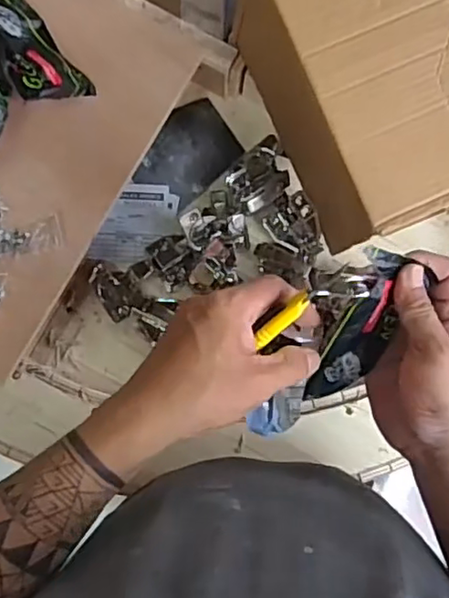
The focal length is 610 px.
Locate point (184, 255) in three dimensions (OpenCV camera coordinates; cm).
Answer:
(-4.0, -4.4, 63.1)

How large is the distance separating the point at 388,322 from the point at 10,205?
14.10 inches

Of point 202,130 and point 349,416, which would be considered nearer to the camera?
point 349,416

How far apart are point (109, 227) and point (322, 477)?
0.345 metres

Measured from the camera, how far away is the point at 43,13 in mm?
616

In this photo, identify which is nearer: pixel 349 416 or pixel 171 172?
pixel 349 416

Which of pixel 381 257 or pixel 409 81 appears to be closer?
pixel 381 257

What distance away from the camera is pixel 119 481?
1.193 feet

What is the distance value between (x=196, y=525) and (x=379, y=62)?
0.392m

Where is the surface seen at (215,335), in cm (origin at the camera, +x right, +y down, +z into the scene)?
(-0.5, 2.3, 38.3)

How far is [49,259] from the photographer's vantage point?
56.4 centimetres

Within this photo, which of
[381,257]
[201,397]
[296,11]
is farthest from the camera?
[296,11]

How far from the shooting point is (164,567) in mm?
296

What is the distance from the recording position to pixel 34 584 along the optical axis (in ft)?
1.169

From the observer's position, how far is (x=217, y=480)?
41.4cm

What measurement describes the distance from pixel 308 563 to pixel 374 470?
268 mm

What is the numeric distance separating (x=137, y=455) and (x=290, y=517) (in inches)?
3.90

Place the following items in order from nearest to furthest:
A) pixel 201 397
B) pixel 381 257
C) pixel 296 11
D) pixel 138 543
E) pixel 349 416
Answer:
1. pixel 138 543
2. pixel 201 397
3. pixel 381 257
4. pixel 296 11
5. pixel 349 416

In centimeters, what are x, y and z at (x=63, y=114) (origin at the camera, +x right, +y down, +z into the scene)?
(-15.1, -17.3, 58.8)

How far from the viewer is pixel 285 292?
16.62 inches

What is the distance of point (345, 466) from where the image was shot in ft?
1.834

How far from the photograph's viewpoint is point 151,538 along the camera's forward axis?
324mm

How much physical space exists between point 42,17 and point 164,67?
0.411ft
